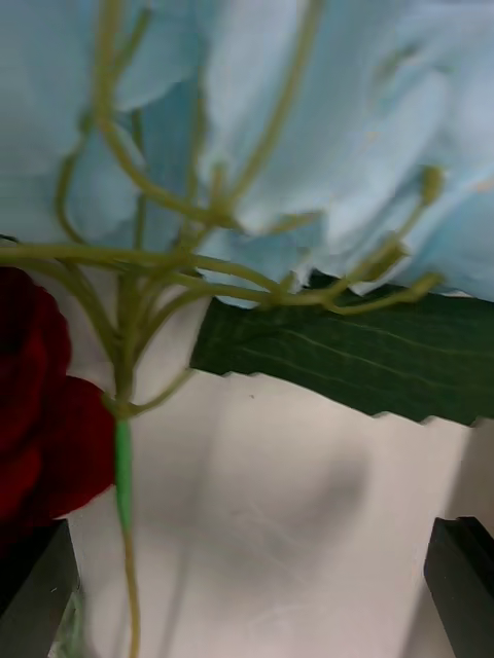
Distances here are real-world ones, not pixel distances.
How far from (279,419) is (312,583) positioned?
0.214 ft

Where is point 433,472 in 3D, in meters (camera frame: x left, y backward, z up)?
(-0.064, -0.134, -0.048)

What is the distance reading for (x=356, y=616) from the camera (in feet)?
0.482

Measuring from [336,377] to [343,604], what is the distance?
0.293ft

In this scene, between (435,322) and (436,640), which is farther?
(436,640)

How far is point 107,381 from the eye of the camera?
0.121m

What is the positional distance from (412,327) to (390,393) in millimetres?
21

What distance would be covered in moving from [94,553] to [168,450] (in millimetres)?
46

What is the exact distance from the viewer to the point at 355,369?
120mm

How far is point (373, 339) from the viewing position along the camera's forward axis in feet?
0.392

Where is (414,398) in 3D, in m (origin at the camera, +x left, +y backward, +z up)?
(-0.052, -0.123, -0.021)

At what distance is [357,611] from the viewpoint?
0.146 m

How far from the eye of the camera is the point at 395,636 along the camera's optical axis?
150 mm

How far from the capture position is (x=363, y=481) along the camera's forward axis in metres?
0.134

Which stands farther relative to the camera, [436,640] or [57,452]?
[436,640]

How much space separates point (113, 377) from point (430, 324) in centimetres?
9.6

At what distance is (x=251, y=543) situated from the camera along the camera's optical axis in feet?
0.450

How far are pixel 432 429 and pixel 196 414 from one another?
76 millimetres

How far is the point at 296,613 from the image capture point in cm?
14.5

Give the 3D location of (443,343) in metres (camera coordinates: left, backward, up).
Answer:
(-0.060, -0.119, -0.004)
